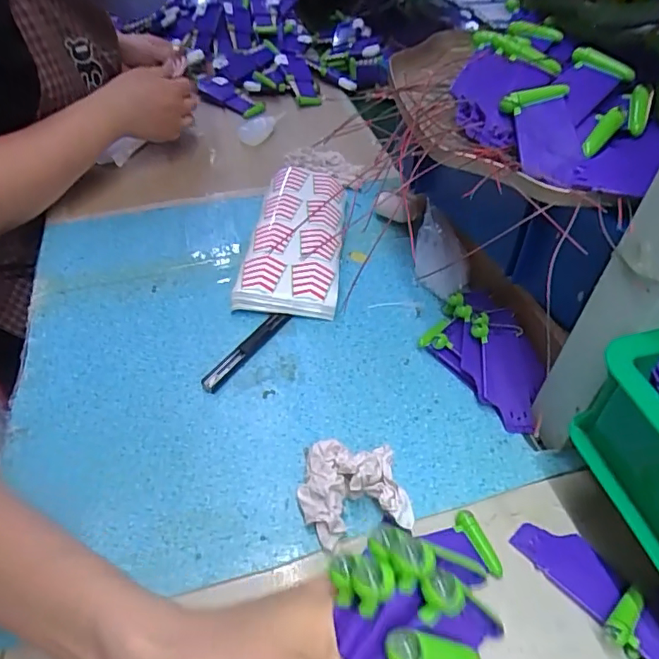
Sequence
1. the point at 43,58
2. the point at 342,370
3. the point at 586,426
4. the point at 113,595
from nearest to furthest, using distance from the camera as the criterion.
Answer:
the point at 113,595
the point at 586,426
the point at 342,370
the point at 43,58

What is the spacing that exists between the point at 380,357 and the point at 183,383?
0.573 feet

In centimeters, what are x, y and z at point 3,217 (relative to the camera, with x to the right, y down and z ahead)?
(-38.8, -13.3, 60.7)

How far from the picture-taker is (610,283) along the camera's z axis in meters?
0.328

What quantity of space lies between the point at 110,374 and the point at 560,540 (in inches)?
14.58

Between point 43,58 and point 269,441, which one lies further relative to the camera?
point 43,58

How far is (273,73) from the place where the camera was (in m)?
0.815

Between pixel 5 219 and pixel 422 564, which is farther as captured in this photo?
pixel 5 219

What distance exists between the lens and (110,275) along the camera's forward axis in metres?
0.529

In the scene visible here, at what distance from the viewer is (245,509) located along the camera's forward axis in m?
0.377

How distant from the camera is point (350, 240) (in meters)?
0.570

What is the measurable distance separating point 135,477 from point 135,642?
0.682ft

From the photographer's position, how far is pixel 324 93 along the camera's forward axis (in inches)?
32.86

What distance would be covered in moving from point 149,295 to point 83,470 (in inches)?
7.31

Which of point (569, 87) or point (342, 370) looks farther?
point (342, 370)

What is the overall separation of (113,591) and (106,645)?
0.021m

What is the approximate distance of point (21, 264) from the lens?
62.8 cm

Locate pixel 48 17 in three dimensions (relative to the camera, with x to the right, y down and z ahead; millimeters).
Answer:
(-299, -331, 538)

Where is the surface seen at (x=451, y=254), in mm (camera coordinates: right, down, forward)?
(124, -76, 537)

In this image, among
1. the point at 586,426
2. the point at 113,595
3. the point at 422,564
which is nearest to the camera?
the point at 422,564

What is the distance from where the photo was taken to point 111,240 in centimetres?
57.3

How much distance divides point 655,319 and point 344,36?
0.853 meters

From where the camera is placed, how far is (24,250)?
62.5 centimetres
